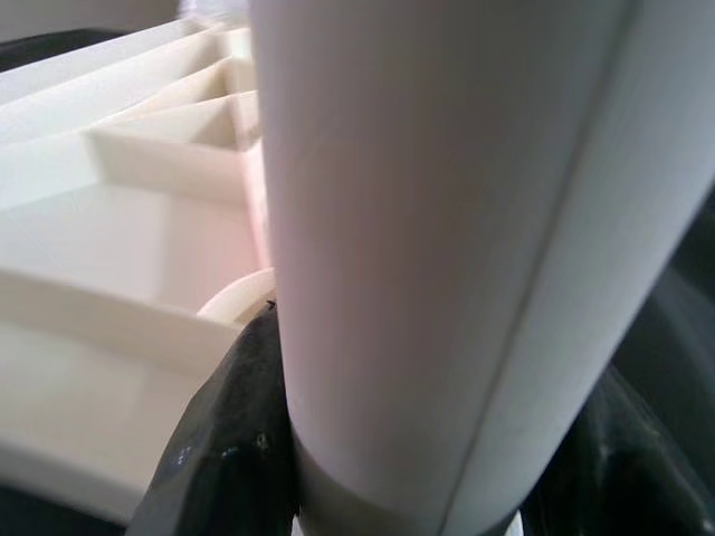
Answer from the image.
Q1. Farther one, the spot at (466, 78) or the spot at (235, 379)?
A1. The spot at (235, 379).

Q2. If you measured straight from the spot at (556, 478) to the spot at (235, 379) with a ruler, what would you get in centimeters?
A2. 4.6 centimeters.

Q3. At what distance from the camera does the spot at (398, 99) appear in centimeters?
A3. 4.5 centimeters.

